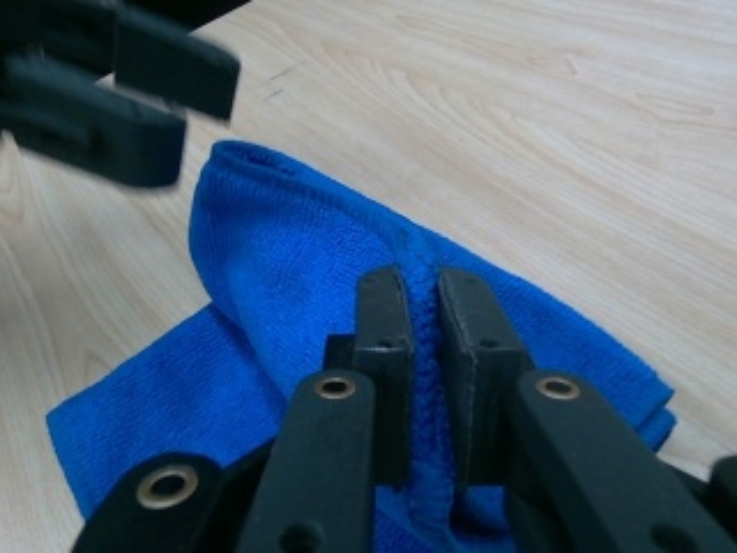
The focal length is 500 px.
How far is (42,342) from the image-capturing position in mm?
230

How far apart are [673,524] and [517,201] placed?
0.622 feet

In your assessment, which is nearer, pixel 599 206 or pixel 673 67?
pixel 599 206

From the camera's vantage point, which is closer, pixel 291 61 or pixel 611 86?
pixel 611 86

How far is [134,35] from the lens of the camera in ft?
0.53

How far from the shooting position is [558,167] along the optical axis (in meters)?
0.23

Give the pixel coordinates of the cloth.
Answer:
(279, 252)

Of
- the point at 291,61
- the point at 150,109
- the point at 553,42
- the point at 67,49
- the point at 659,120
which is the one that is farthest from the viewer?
the point at 291,61

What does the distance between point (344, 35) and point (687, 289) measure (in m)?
0.30

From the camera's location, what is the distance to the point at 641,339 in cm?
16.9

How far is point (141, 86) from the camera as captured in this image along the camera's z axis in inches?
6.75

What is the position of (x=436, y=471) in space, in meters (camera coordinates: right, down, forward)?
(0.012, 0.033, 0.084)

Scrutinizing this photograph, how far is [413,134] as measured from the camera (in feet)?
0.89

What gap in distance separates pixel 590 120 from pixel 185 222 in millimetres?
214

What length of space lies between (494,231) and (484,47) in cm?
16.4

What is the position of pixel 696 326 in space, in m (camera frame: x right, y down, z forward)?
(0.112, 0.017, 0.168)

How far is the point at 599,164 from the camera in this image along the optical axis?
8.91 inches

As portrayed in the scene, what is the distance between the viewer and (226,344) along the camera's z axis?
0.621 ft
